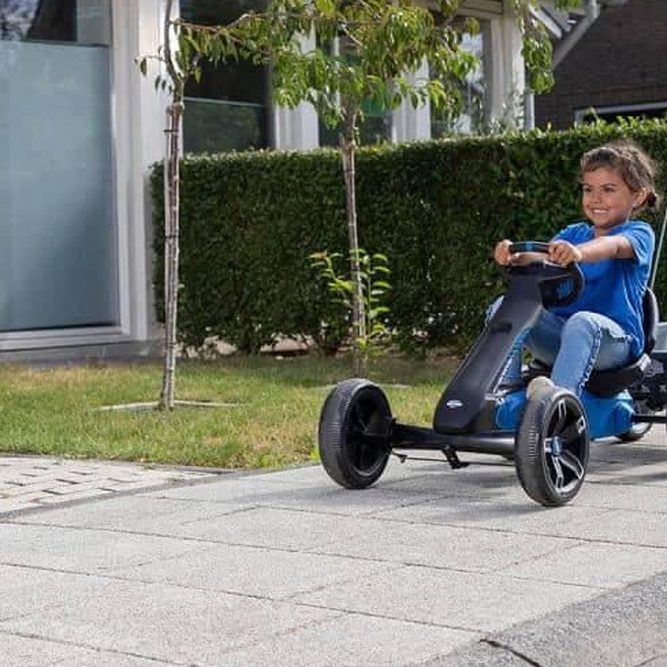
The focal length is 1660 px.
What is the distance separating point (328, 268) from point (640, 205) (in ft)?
17.1

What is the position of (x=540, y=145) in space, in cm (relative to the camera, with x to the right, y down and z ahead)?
(154, -140, 1229)

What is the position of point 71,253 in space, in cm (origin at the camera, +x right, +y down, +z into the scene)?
(-220, -67, 1393)

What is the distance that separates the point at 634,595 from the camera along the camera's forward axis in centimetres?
447

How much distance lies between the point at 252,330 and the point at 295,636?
973 centimetres

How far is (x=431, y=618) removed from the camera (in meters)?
4.25

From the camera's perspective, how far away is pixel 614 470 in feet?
23.1

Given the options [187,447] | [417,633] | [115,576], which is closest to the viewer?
[417,633]

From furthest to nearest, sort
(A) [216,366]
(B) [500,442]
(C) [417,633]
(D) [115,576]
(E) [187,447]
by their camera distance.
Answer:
(A) [216,366], (E) [187,447], (B) [500,442], (D) [115,576], (C) [417,633]

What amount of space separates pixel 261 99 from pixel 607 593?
37.8 feet

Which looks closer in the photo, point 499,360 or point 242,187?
point 499,360

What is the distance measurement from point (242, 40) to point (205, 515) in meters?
4.32

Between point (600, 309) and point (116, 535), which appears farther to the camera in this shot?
point (600, 309)

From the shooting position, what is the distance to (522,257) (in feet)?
20.7

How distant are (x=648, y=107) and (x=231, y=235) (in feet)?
34.8

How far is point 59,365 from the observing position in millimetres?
13312

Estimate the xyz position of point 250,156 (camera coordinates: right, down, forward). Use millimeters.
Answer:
(-689, -1475, 13767)

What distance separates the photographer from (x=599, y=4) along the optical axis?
17.8 metres

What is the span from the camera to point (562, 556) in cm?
504

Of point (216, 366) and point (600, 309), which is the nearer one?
point (600, 309)

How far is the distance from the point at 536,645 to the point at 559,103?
20626 mm

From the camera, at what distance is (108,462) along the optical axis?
7678 mm

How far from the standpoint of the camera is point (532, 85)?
10.4m
